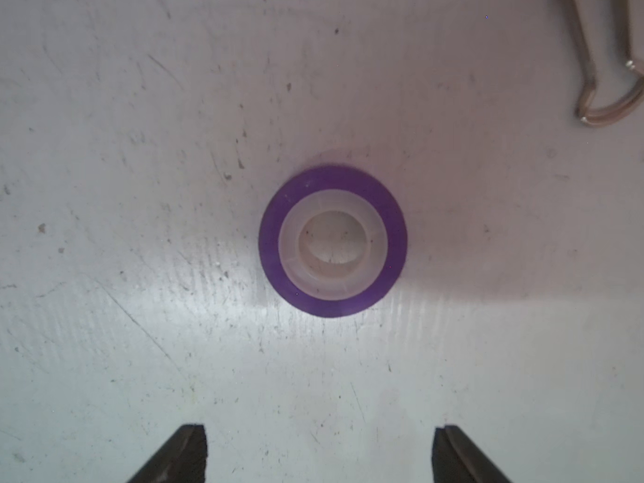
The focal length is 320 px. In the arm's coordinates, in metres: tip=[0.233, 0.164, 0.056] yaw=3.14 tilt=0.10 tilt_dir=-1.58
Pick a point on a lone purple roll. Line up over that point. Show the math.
Lone purple roll: pixel (391, 203)
Spot straight below the gripper: (331, 344)
Offset right in the image ≈ 0.021 m
Offset up in the image ≈ 0.061 m
Image right, in the arm's axes = (cos(yaw), sin(yaw)) = (cos(3.14), sin(3.14)) = (-1.000, 0.002)
Image up, in the arm's axes = (-sin(yaw), cos(yaw)) = (-0.002, -1.000)
Move = offset right · image right + offset up · image up = 0.021 · (-1.000, 0.002) + 0.061 · (-0.002, -1.000) = (-0.021, -0.061) m
Target = tip + move = (0.233, 0.164) + (-0.021, -0.061) = (0.212, 0.103) m
Distance to move = √((-0.021)² + (-0.061)²) = 0.065 m
Lined up before moving (within 0.02 m)? 0.065 ≥ 0.02, so no
